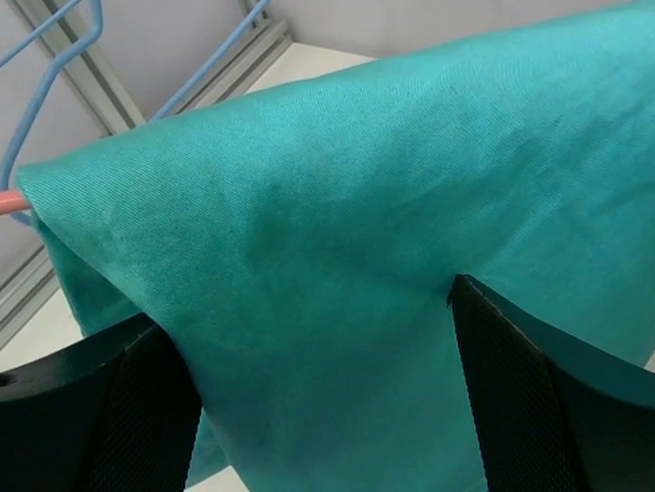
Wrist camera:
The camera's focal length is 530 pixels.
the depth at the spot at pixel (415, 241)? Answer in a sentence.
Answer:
The spot at pixel (415, 241) sits 0.139 metres from the camera.
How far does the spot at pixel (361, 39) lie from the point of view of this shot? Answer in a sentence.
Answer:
Relative to the camera, the spot at pixel (361, 39) sits at a depth of 0.716 metres.
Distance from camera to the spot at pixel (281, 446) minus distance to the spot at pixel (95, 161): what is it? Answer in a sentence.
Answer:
Compared with the spot at pixel (95, 161), the spot at pixel (281, 446) is farther from the lens by 0.052 metres.
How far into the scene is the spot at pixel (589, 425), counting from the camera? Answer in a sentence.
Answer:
From the lens, the spot at pixel (589, 425) is about 0.072 metres away.
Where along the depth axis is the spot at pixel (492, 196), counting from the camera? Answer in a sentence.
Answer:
From the lens, the spot at pixel (492, 196) is about 0.145 metres away.
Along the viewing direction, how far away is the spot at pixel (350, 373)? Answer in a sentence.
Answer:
The z-distance from the camera to the spot at pixel (350, 373) is 0.153 metres.
